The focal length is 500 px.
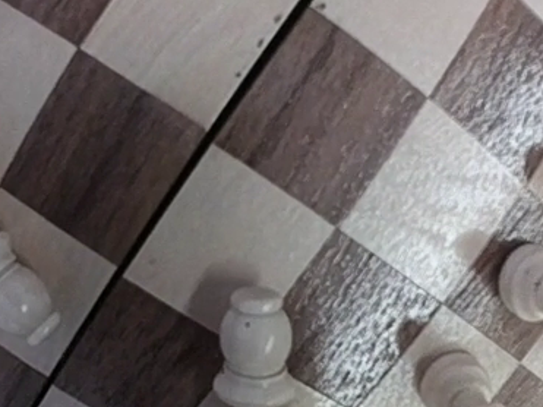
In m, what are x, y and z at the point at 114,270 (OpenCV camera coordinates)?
(-0.030, 0.013, 0.091)

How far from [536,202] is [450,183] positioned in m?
0.023

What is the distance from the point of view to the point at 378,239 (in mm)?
95

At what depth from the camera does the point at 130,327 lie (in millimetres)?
93

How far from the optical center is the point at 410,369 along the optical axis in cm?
10.2

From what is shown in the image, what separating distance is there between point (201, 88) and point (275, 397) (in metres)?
0.056

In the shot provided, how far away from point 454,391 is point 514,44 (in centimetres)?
7.2

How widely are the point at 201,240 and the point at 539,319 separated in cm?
7.3

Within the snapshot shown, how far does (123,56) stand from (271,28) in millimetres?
27

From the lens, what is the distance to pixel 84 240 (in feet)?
0.292

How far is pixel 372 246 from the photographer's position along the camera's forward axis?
0.095 m

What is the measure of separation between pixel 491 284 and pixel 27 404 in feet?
0.344

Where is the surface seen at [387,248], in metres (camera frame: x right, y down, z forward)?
(0.023, 0.009, 0.096)

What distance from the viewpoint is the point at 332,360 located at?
0.326 ft

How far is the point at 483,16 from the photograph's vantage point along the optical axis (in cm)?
8.9

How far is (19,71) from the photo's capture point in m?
0.082

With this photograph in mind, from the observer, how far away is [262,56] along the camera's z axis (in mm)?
88

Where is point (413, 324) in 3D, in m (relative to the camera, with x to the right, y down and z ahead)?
(0.030, 0.025, 0.100)
